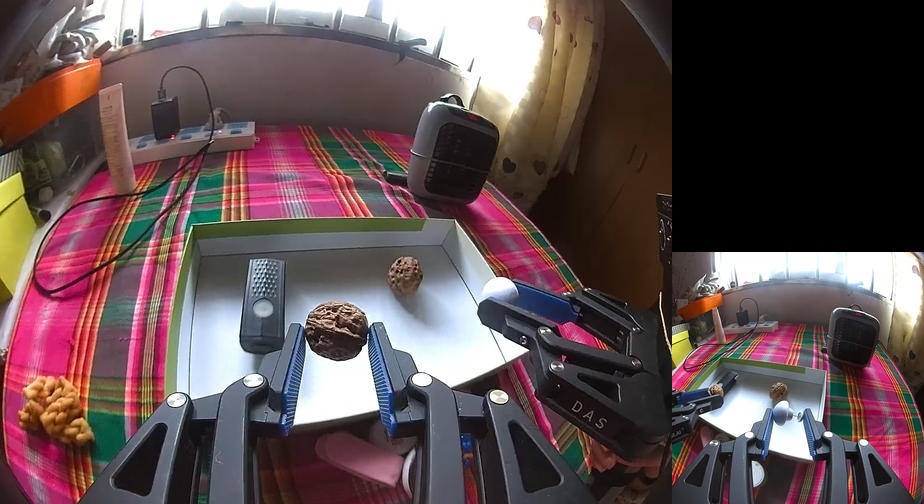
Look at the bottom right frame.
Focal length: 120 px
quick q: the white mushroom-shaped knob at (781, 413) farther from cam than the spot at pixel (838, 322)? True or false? False.
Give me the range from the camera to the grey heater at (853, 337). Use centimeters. 22.6 cm or so.
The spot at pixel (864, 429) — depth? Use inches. 6.3 in from the camera.
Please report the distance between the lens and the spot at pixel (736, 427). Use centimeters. 15.4 cm or so.
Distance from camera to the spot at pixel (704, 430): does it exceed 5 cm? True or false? True.
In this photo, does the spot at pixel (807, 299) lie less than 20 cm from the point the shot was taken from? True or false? False.
